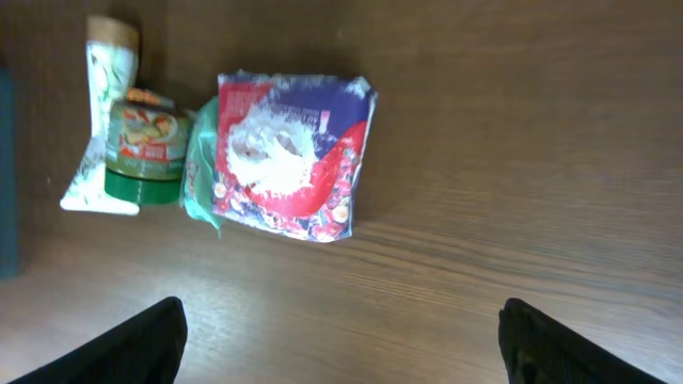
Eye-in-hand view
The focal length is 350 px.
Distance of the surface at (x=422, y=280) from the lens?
The depth of the surface at (x=422, y=280) is 29.1 cm.

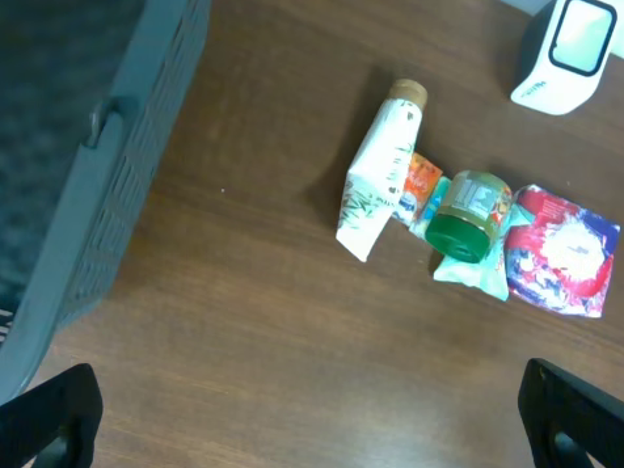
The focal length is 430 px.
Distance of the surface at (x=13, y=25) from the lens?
The depth of the surface at (x=13, y=25) is 42.6 cm.

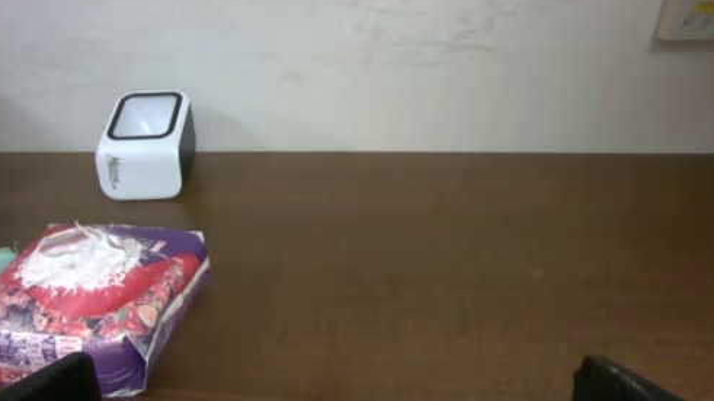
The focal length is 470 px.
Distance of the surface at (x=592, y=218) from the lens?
The depth of the surface at (x=592, y=218) is 47.9 cm.

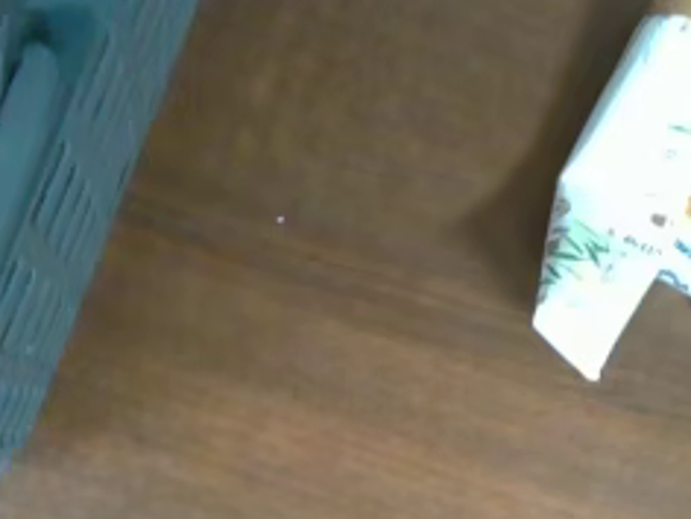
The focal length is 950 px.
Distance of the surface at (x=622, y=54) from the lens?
The depth of the surface at (x=622, y=54) is 51.4 cm.

